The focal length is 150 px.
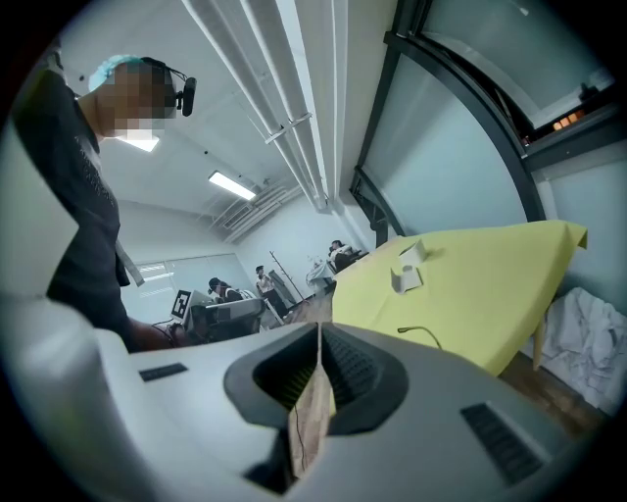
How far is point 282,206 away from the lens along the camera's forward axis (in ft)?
12.74

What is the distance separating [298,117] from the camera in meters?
0.93

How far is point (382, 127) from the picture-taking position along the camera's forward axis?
1.05 m

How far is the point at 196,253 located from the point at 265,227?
6.130ft

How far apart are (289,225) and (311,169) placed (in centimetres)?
220.8

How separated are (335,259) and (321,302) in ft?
3.59

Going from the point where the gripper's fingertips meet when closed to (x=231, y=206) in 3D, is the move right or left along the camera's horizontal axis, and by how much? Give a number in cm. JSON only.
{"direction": "left", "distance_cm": 205.3}

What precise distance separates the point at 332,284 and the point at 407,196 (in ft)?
9.13

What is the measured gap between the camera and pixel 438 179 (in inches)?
35.18

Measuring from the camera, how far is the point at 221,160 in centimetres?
215.2

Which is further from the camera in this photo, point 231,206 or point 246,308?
point 231,206

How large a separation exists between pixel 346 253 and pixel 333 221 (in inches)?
43.92

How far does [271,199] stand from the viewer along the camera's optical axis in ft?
11.84

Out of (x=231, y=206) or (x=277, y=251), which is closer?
(x=231, y=206)

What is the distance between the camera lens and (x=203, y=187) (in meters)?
2.41

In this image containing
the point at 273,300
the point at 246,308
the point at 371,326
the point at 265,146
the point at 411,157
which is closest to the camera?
the point at 246,308

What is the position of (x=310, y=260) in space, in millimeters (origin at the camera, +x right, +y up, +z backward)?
(-245, -314, -3799)

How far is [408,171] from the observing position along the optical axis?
1.17 metres

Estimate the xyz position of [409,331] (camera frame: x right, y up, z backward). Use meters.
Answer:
(0.230, -0.213, -0.308)

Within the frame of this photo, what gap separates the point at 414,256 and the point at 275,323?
3.54m

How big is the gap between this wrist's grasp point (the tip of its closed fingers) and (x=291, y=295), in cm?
395.7

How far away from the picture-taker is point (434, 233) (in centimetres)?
77.8

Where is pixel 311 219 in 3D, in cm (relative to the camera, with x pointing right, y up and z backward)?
(-22.1, 76.8, -379.9)

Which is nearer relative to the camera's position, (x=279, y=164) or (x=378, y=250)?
(x=378, y=250)

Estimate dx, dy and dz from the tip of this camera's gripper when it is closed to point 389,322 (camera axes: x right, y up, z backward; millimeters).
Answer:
(220, -173, -289)

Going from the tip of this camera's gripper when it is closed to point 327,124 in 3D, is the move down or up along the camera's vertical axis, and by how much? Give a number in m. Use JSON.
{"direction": "up", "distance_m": 1.213}

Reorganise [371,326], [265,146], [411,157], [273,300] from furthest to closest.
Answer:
1. [273,300]
2. [265,146]
3. [411,157]
4. [371,326]
